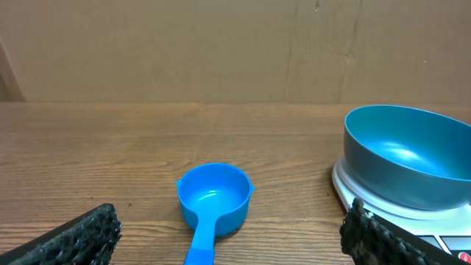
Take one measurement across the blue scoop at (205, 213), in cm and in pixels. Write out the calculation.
Actual size ≈ 7.3 cm
Edges: (183, 216), (247, 210)
Size in pixels = sqrt((247 - 183)^2 + (216 - 210)^2) = 64 px
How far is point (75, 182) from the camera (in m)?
0.349
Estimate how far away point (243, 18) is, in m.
0.531
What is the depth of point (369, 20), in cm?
54.2
